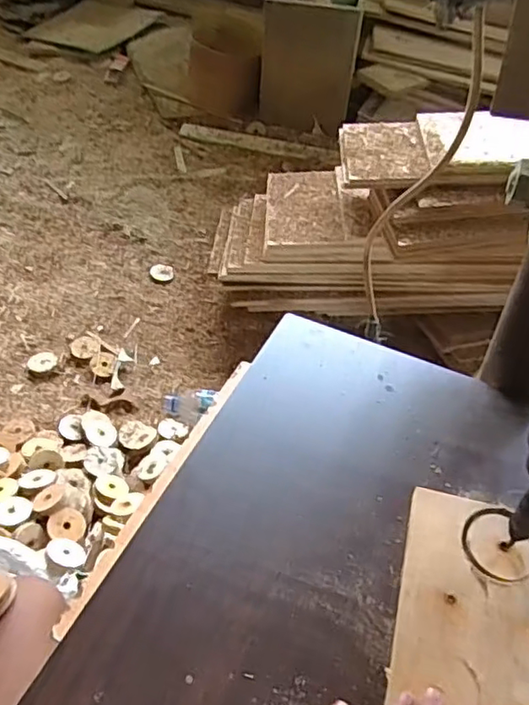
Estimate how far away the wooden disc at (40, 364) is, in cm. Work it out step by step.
Edges: (26, 363), (58, 363)
True size: about 5.9 cm
Apparent size = 58 - 26 = 32 px
Focal length: about 600 px
Distance from the camera = focal length * true size / apparent size = 600 * 5.9 / 32 = 110.6 cm
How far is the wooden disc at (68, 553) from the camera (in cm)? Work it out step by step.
Edges: (45, 553), (86, 554)
True size: about 5.5 cm
Apparent size = sqrt((86 - 45)^2 + (554 - 553)^2) = 41 px
Distance from the camera = focal length * true size / apparent size = 600 * 5.5 / 41 = 80.5 cm
